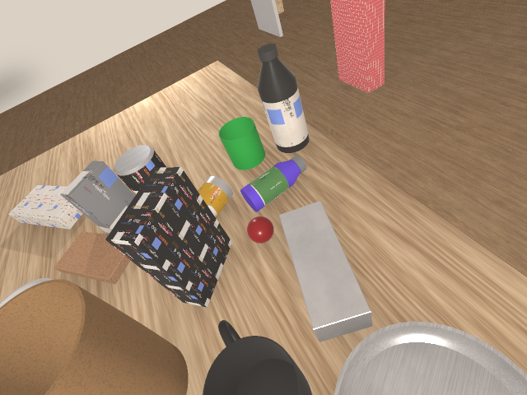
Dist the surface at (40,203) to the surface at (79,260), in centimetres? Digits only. 23.4
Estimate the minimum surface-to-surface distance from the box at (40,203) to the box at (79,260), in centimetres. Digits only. 6.4
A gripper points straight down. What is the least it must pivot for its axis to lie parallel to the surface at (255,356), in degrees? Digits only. 2
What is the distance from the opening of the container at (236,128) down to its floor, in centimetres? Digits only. 6.5
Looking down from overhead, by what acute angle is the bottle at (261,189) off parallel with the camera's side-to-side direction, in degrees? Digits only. 35
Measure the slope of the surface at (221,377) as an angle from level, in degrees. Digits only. 89
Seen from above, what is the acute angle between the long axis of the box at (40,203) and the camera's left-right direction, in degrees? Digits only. 18
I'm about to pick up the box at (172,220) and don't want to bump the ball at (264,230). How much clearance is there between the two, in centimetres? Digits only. 3.2
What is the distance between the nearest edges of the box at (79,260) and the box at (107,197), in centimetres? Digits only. 1.1
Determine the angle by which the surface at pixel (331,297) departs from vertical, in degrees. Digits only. 90
